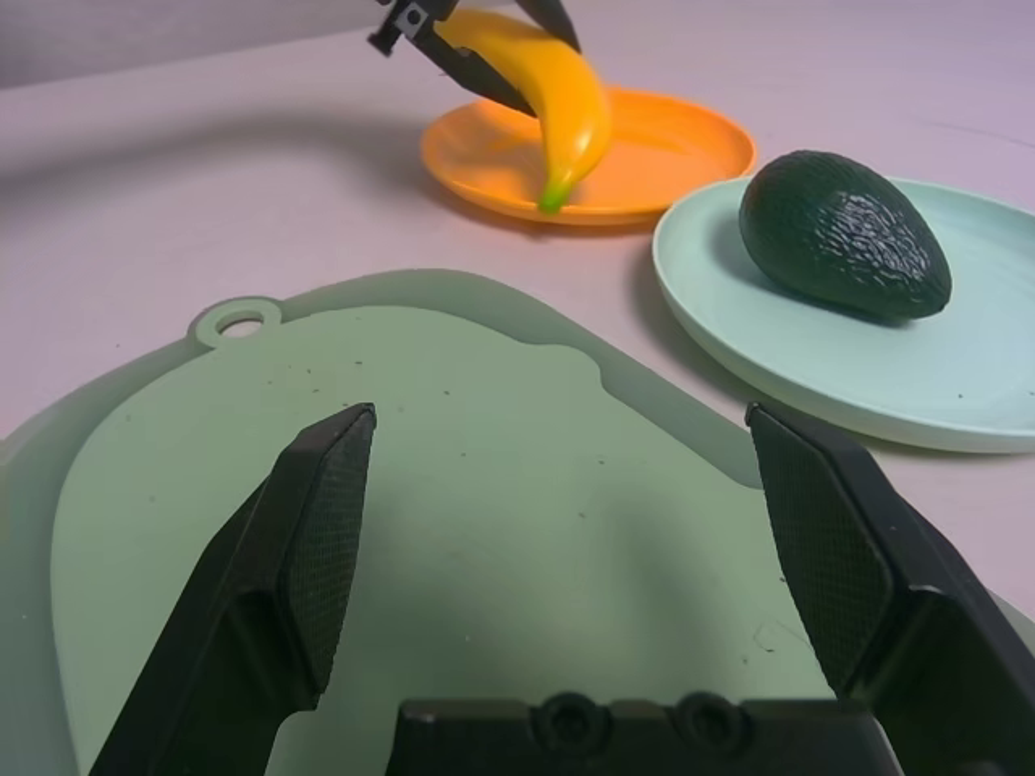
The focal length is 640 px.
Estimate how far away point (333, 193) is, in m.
0.360
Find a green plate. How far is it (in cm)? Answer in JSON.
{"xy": [943, 380], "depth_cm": 22.7}
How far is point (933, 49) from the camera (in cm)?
55.8
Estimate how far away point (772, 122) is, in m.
0.434
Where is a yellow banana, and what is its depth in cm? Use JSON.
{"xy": [544, 68], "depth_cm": 32.4}
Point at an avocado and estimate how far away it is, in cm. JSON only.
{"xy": [835, 235], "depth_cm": 24.6}
